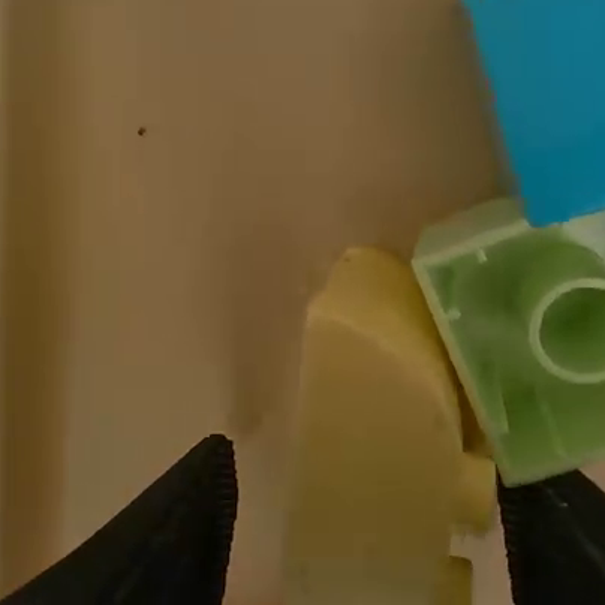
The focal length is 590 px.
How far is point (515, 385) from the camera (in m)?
0.079
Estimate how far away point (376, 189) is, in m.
0.092
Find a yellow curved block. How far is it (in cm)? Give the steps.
Position in the image: (378, 485)
Edges: (298, 424), (462, 437)
Apparent span = √((462 - 298)² + (437 - 424)²) = 165 px
Actual span ≈ 2.0 cm
Distance from the camera = focal length · actual span / apparent span = 590 · 2.0 / 165 = 7.2 cm
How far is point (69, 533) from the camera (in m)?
0.118
